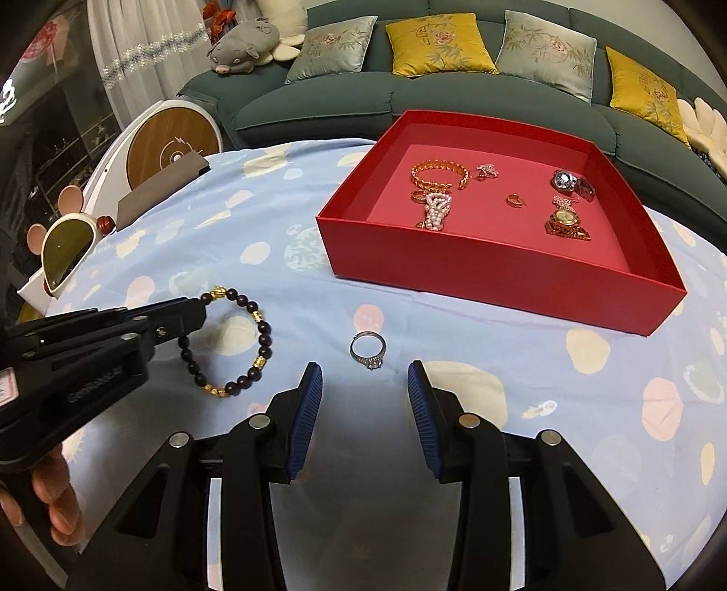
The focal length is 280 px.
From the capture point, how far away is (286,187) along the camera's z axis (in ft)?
0.946

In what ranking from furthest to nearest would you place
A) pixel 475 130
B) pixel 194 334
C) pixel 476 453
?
pixel 475 130
pixel 194 334
pixel 476 453

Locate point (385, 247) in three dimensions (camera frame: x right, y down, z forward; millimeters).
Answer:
(12, -26, 151)

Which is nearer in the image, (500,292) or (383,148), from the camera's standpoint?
(500,292)

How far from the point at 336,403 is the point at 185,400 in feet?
0.334

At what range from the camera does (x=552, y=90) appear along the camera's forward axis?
602 millimetres

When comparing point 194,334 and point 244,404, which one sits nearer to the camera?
point 244,404

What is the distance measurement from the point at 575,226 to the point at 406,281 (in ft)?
0.507

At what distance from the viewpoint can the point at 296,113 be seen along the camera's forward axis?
0.828 m

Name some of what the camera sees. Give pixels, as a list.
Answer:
- ring [369,348]

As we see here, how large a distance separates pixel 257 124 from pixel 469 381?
3.823 ft

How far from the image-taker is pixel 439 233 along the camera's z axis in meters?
0.131

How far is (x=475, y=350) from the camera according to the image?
0.465ft

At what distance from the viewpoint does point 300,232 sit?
0.231 meters

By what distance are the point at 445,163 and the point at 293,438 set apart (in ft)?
0.932

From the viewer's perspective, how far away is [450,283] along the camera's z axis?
15.6 cm

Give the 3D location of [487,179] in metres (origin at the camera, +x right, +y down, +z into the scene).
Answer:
(0.126, -0.117, 0.248)

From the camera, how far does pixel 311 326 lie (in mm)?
169
